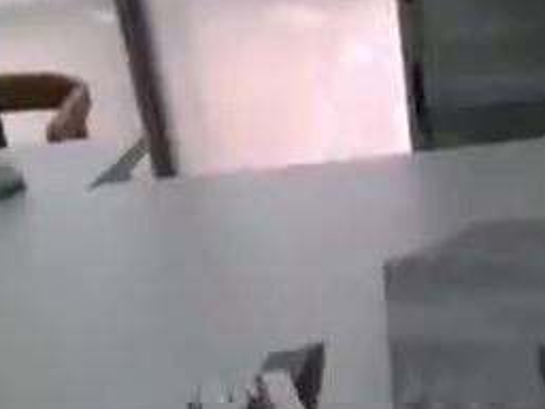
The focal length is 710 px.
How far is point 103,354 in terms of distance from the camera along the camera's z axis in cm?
45.0

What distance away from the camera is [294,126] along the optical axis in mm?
1866

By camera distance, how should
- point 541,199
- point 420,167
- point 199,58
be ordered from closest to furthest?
point 541,199 < point 420,167 < point 199,58

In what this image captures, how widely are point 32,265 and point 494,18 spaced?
3.906ft

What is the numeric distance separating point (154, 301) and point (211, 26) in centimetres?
142.2

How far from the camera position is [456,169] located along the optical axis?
2.078 feet

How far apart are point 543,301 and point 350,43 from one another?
1422 millimetres

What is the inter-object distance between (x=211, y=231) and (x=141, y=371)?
195mm

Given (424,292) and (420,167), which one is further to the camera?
(420,167)

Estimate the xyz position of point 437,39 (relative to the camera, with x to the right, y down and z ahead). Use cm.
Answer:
(36.5, -36.3, 150.3)

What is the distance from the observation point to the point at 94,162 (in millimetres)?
851

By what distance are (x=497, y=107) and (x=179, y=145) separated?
87.9 cm

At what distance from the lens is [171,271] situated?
0.54 metres

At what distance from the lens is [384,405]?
34.7cm

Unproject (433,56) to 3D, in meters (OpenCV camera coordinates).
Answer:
(0.334, -0.306, 1.416)

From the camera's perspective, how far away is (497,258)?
45.9 cm

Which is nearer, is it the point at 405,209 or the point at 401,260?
the point at 401,260

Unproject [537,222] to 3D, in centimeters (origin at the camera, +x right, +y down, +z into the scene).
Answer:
(19.6, 1.4, 49.6)

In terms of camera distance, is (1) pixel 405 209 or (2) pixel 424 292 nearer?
(2) pixel 424 292

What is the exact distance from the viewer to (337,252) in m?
0.52

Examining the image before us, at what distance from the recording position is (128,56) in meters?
1.89

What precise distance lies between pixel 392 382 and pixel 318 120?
1515mm

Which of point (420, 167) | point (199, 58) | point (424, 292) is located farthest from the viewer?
point (199, 58)
